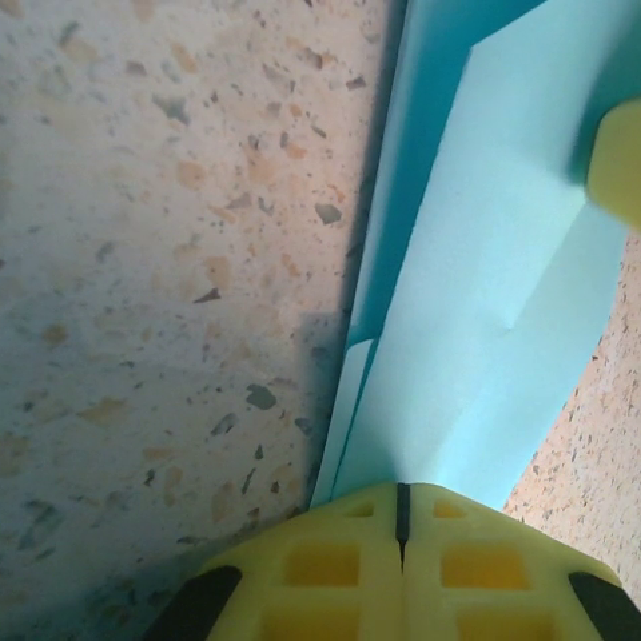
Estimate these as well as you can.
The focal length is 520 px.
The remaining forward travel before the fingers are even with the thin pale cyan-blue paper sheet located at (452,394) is 0.010 m.
